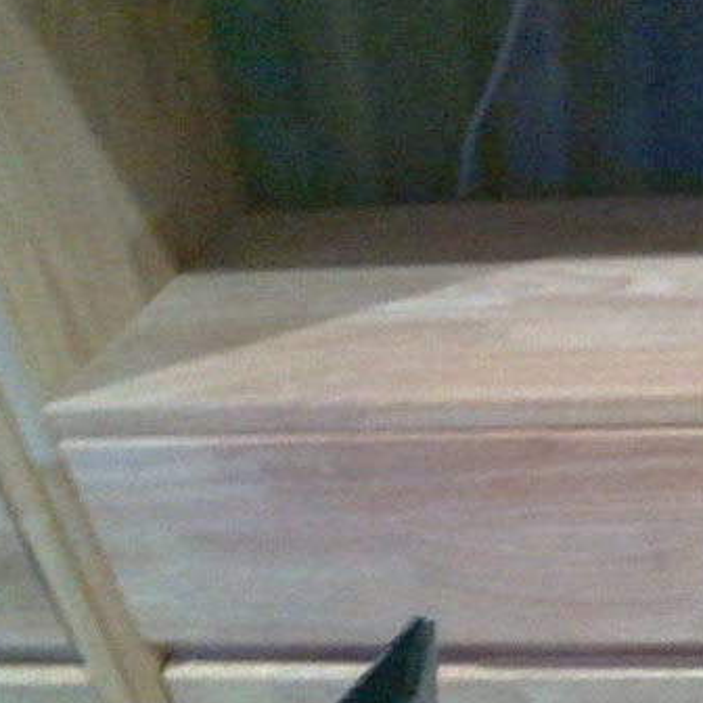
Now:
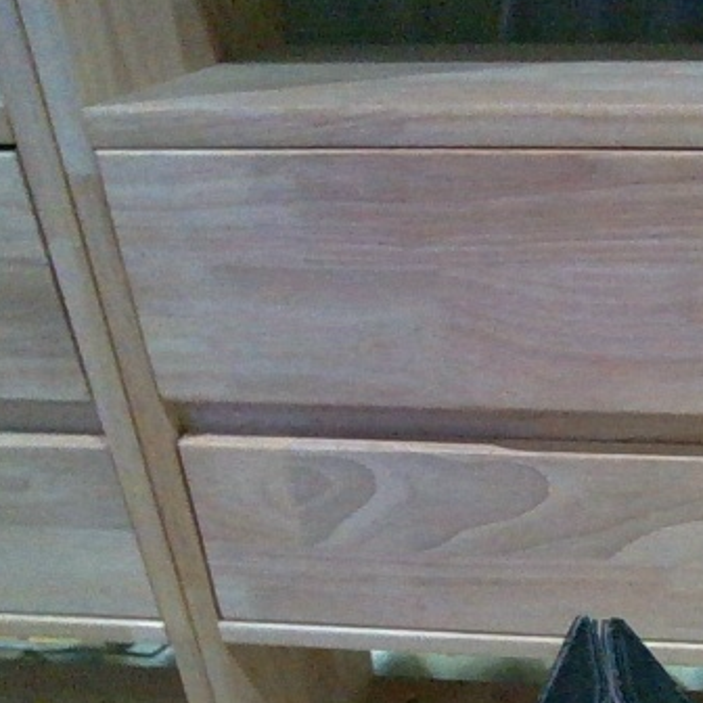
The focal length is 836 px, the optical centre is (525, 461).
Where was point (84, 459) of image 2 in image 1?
[69, 691]
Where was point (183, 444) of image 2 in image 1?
[167, 677]
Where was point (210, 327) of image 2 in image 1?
[185, 584]
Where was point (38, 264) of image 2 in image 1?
[8, 537]
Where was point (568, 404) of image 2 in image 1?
[544, 638]
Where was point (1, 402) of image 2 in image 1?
out of view
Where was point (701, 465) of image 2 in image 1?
[679, 681]
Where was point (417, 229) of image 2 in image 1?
[384, 502]
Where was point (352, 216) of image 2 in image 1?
[319, 493]
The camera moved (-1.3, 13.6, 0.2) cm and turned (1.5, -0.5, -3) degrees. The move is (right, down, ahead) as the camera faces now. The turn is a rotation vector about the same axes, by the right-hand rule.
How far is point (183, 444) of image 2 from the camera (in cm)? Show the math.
Same point in image 1: (167, 677)
Lens distortion: small
Corrected for the turn = (167, 677) rotated by (-1.5, 0.5, 3) degrees = (162, 681)
Disparity in y = 681 − 444 = 237 px
Pixels from centre = 681 − 461 = 220 px
Depth = (focal length × move down − pixels from centre × move ahead) ÷ disparity = (836 × 13.6 − 220 × 0.2) ÷ 237 = (11369.6 − 44) ÷ 237 = 11325.6 ÷ 237 = 47.8 cm
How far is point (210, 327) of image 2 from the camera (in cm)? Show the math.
Same point in image 1: (185, 584)
Lens distortion: small
Corrected for the turn = (185, 584) rotated by (-1.5, 0.5, 3) degrees = (186, 588)
Disparity in y = 588 − 327 = 261 px
Pixels from centre = 588 − 461 = 127 px
Depth = (focal length × move down − pixels from centre × move ahead) ÷ disparity = (836 × 13.6 − 127 × 0.2) ÷ 261 = (11369.6 − 25.4) ÷ 261 = 11344.2 ÷ 261 = 43.5 cm
